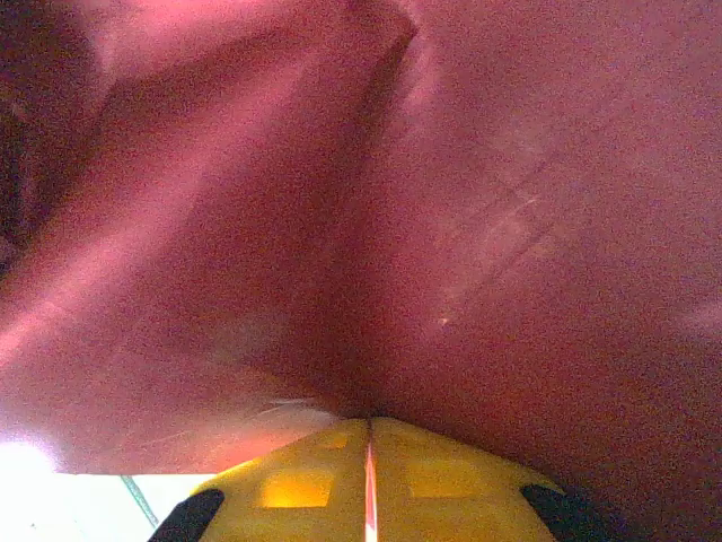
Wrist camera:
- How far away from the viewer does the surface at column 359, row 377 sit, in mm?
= 90
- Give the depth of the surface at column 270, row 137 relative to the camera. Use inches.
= 3.1
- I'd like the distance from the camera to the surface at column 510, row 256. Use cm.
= 6.8
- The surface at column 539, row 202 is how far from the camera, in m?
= 0.065
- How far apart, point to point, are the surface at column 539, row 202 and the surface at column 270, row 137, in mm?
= 47
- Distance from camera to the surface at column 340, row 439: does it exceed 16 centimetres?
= No.
